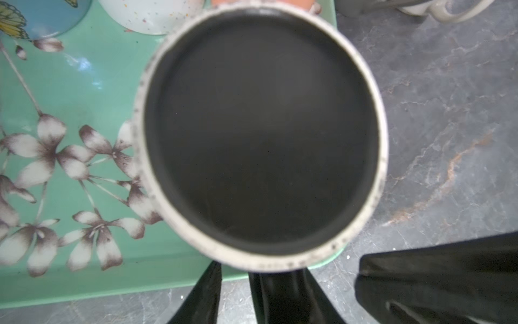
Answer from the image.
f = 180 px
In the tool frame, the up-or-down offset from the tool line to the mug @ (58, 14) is 11.9 cm up.
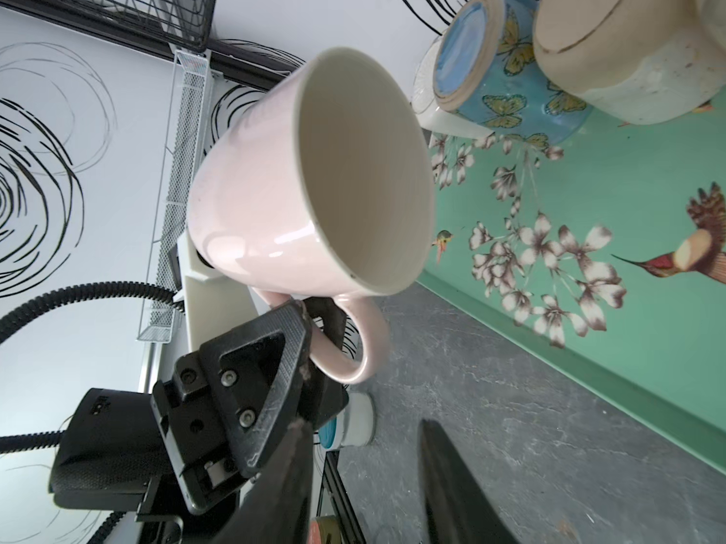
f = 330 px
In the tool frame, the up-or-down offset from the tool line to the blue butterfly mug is 8.4 cm up.
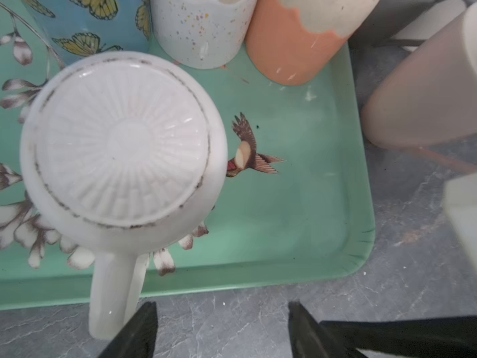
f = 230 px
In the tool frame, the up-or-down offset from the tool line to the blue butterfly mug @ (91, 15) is 11.2 cm up.
